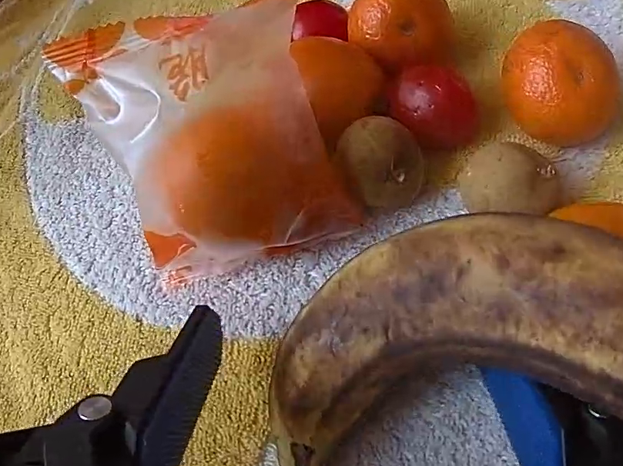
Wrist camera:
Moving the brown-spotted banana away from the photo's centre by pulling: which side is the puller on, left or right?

right

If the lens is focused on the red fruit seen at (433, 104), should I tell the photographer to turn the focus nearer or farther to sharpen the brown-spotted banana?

nearer

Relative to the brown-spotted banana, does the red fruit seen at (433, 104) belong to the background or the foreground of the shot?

the background

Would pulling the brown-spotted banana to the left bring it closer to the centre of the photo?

yes

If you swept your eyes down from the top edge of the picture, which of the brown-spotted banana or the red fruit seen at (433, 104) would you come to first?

the red fruit

